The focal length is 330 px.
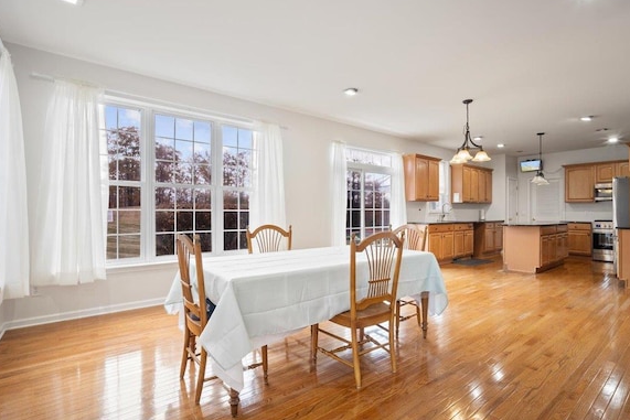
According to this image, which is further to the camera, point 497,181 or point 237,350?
point 497,181

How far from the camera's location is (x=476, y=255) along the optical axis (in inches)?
317

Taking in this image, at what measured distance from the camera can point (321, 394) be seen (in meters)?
2.11

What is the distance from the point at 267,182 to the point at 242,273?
2844 mm

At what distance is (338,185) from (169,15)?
3604 mm

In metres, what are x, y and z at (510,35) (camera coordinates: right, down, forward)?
(1.76, -1.57, 2.91)

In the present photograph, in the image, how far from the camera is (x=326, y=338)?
3.02 meters

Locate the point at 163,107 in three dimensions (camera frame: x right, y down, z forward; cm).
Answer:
(-188, -128, 409)

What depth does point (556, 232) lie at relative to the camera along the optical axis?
6410 millimetres

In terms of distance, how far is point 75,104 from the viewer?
340 cm

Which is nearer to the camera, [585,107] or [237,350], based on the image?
[237,350]

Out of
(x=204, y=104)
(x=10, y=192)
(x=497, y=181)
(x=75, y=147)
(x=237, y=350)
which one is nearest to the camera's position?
(x=237, y=350)

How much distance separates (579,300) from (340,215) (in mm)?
3513

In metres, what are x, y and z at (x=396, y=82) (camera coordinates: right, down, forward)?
(1.02, -1.60, 4.06)

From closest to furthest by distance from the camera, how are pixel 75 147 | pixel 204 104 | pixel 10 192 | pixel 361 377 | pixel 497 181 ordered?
1. pixel 361 377
2. pixel 10 192
3. pixel 75 147
4. pixel 204 104
5. pixel 497 181

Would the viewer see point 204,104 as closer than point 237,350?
No

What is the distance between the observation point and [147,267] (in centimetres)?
397

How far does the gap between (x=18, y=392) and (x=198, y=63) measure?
3203 mm

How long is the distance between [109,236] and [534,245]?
262 inches

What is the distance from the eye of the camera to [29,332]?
3152 mm

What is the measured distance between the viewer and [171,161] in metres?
4.18

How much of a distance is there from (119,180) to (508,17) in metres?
4.19

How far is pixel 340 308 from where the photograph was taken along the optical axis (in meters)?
2.28
